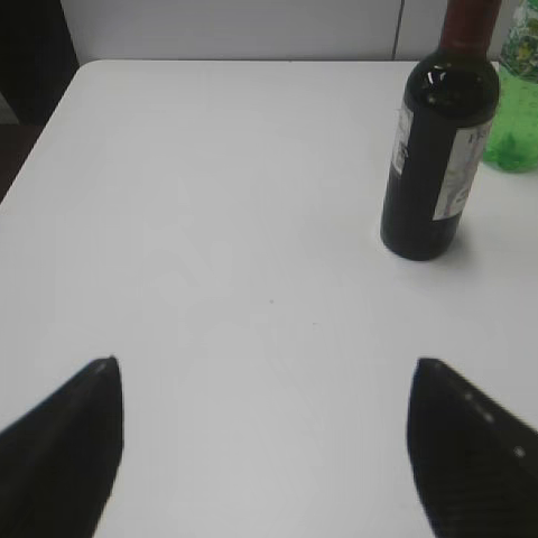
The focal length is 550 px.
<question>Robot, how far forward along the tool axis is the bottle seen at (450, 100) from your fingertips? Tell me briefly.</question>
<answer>I'd say 24.4 centimeters.</answer>
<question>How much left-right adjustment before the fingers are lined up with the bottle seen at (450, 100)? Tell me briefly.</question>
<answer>Approximately 11.5 centimeters to the right.</answer>
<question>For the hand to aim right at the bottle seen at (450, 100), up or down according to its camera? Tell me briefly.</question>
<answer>Direction: up.</answer>
